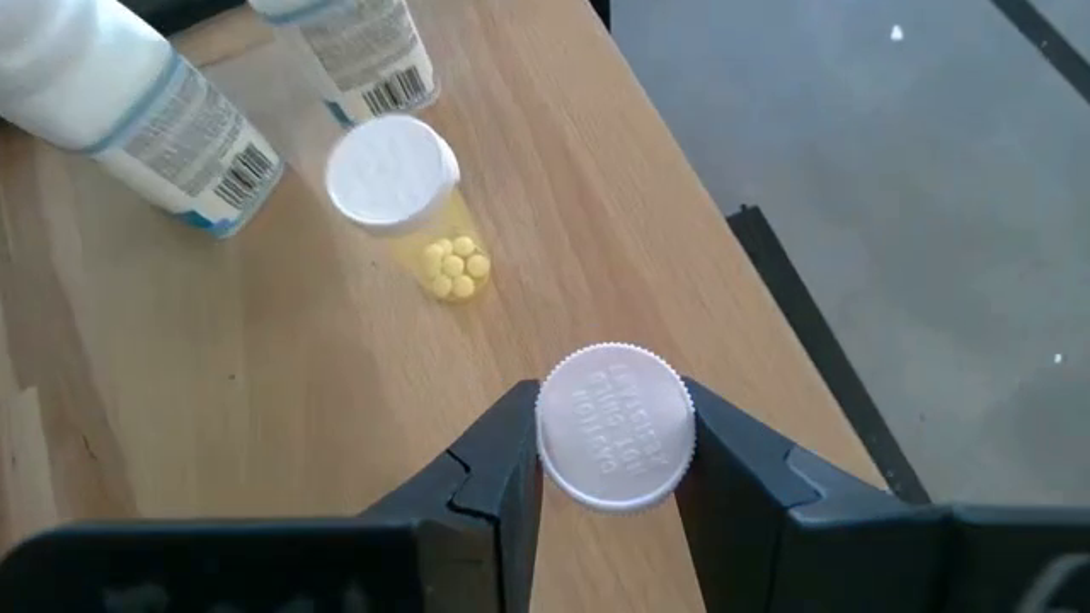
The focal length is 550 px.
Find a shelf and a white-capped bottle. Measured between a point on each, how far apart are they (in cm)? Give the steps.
Shelf: at (203, 341), depth: about 17.0 cm
White-capped bottle: at (615, 424), depth: about 8.4 cm
Gap in the image plane: about 11.9 cm
Depth gap = 17.0 - 8.4 = 8.6 cm
Distance = sqrt(gap in the image plane^2 + depth gap^2) = sqrt(11.9^2 + 8.6^2) = 14.7 cm
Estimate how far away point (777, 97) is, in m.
1.310
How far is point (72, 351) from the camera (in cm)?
33.3
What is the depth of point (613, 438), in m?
0.084
